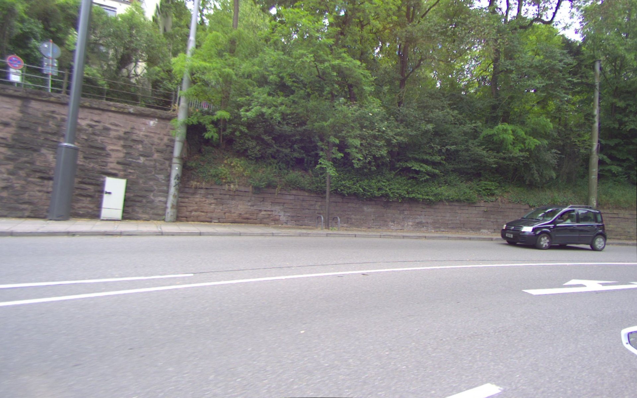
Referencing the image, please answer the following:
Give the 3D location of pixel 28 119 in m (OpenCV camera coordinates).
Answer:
(-9.43, -2.55, 10.55)

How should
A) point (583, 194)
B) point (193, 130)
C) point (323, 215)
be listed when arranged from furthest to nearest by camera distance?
point (583, 194) → point (323, 215) → point (193, 130)

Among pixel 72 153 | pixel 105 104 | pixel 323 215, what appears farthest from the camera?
pixel 323 215

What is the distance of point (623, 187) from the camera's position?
18.8 m

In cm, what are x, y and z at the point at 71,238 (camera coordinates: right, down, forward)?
(-558, 79, 730)

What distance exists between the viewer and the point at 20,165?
10300 millimetres

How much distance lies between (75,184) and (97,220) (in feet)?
6.48

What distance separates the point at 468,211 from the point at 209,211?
12886mm

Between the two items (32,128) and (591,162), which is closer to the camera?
(32,128)

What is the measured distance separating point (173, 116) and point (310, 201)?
6484mm

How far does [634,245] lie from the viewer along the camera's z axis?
1304cm

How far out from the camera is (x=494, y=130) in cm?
1774

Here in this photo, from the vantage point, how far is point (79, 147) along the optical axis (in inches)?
441

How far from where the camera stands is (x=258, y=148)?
1479 centimetres

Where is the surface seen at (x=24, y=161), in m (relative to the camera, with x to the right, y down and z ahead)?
(-9.45, -1.23, 10.40)

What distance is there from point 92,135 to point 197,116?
3.61 m

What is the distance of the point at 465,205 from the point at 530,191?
13.8 ft

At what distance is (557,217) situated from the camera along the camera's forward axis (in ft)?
38.0

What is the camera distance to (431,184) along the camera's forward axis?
55.5ft

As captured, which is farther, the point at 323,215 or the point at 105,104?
the point at 323,215

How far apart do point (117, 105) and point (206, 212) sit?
4877 mm

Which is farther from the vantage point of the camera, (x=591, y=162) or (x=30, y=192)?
(x=591, y=162)

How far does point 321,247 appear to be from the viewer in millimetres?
8324
